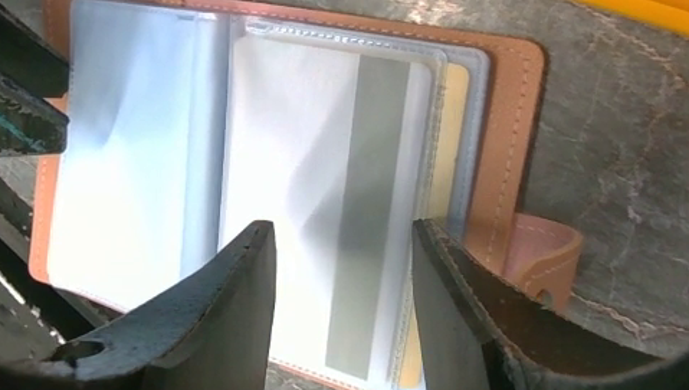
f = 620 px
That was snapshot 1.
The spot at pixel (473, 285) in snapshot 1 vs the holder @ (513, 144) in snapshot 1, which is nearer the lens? The spot at pixel (473, 285) in snapshot 1
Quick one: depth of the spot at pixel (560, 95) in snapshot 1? 14.1 cm
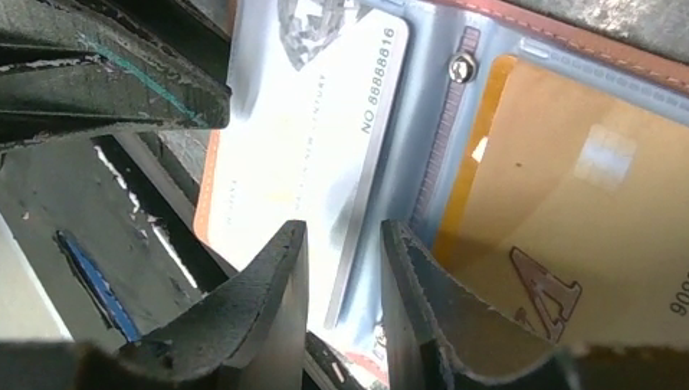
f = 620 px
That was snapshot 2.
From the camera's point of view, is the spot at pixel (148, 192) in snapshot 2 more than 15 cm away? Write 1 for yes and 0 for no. 1
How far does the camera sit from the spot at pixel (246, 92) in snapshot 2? 17.4 cm
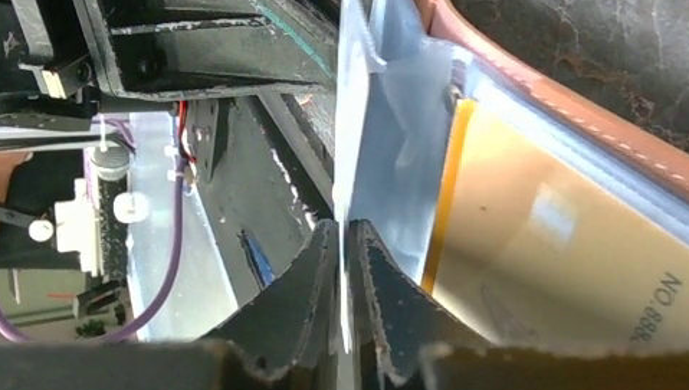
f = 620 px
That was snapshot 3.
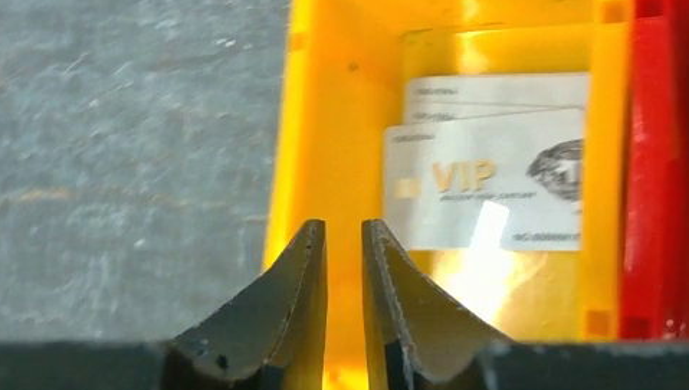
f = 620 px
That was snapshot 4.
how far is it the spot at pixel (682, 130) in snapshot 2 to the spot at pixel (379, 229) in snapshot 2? 7.1 cm
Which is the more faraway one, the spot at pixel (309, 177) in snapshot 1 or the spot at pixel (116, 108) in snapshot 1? The spot at pixel (116, 108) in snapshot 1
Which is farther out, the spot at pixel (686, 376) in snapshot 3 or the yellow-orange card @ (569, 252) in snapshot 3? The yellow-orange card @ (569, 252) in snapshot 3
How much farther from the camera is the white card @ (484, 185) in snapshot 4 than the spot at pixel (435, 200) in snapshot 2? 10.5 cm
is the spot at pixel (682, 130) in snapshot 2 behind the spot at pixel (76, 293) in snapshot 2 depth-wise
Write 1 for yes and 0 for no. 0
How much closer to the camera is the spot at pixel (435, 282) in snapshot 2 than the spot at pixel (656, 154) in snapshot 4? 6.6 cm
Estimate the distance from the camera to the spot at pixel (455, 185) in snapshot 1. 15.1 cm
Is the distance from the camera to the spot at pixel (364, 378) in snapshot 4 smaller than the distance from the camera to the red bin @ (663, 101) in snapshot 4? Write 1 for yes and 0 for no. 0
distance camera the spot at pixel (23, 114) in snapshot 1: 16.9 cm
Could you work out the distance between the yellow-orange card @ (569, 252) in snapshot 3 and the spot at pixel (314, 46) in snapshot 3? 10.5 cm
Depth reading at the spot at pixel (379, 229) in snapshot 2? 15.3 cm
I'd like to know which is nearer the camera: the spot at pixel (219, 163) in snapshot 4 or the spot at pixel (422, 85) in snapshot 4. The spot at pixel (422, 85) in snapshot 4
